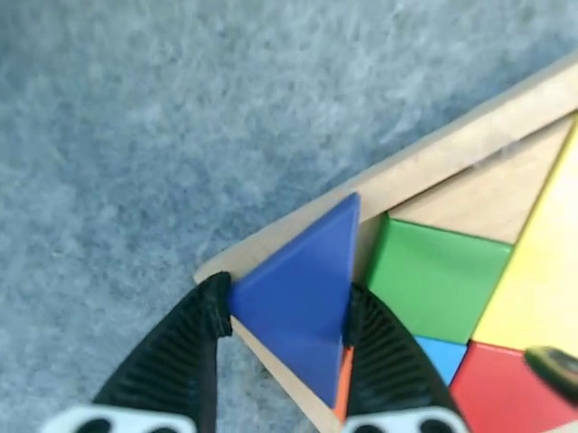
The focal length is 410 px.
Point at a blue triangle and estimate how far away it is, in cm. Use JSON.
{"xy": [302, 298], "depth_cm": 11.0}
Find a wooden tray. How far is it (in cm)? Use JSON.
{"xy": [451, 149], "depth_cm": 10.3}
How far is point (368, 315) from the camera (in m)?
0.107
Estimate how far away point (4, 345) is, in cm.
14.2
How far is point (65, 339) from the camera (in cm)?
14.0
